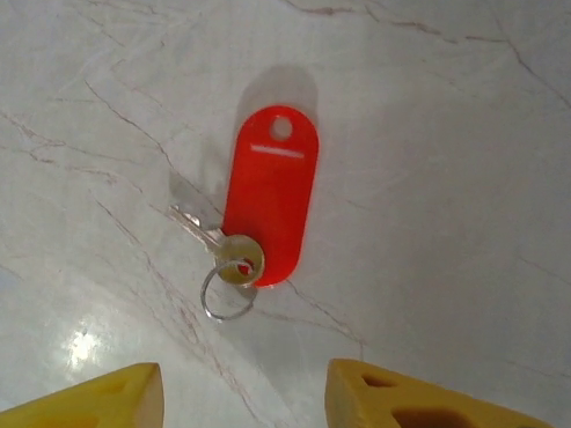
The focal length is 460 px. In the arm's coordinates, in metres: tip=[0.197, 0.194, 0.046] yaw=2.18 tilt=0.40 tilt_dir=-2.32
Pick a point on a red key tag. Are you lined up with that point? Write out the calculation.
Red key tag: pixel (271, 193)
Going straight down, the gripper lands at: (253, 331)
Error right in the picture ≈ 0.005 m
Error up in the picture ≈ 0.039 m
Picture right, in the arm's axes = (cos(yaw), sin(yaw)) = (cos(2.18), sin(2.18)) = (-0.572, 0.820)
Picture up, in the arm's axes = (-sin(yaw), cos(yaw)) = (-0.820, -0.572)
Move = error right × picture right + error up × picture up = 0.005 × (-0.572, 0.820) + 0.039 × (-0.820, -0.572) = (-0.035, -0.018) m
Goal = tip + move = (0.197, 0.194) + (-0.035, -0.018) = (0.162, 0.176) m
Distance to move = √((-0.035)² + (-0.018)²) = 0.039 m
Lined up (within 0.02 m)? 0.039 ≥ 0.02, so no
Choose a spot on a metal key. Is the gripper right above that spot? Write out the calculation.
Metal key: pixel (197, 221)
Going straight down, the gripper lands at: (253, 331)
Error right in the picture ≈ -0.016 m
Error up in the picture ≈ 0.032 m
Picture right, in the arm's axes = (cos(yaw), sin(yaw)) = (cos(2.18), sin(2.18)) = (-0.572, 0.820)
Picture up, in the arm's axes = (-sin(yaw), cos(yaw)) = (-0.820, -0.572)
Move = error right × picture right + error up × picture up = -0.016 × (-0.572, 0.820) + 0.032 × (-0.820, -0.572) = (-0.017, -0.031) m
Goal = tip + move = (0.197, 0.194) + (-0.017, -0.031) = (0.180, 0.163) m
Distance to move = √((-0.017)² + (-0.031)²) = 0.035 m
Lined up (within 0.02 m)? 0.035 ≥ 0.02, so no
